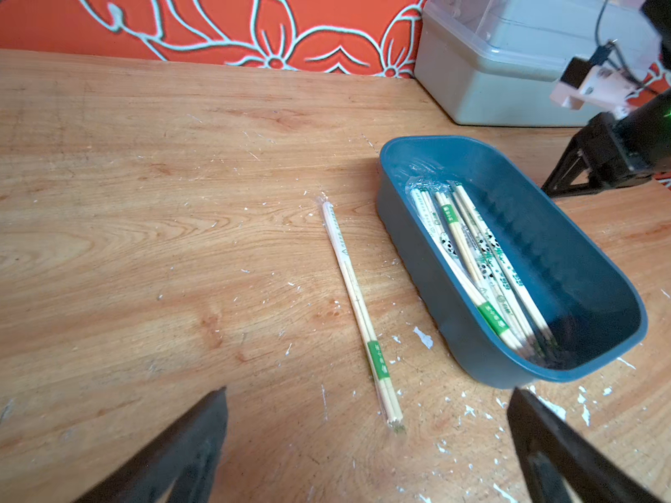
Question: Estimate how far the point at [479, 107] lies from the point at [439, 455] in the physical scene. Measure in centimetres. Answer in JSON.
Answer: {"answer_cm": 47}

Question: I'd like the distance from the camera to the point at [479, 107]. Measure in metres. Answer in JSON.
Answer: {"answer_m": 0.45}

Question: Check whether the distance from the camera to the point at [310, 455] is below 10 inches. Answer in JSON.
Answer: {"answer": true}

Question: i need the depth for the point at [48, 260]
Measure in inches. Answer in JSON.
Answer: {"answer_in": 9}

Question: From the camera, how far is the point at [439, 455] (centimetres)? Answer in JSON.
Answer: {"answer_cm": 19}

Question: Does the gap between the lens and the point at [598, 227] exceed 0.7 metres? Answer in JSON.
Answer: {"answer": false}

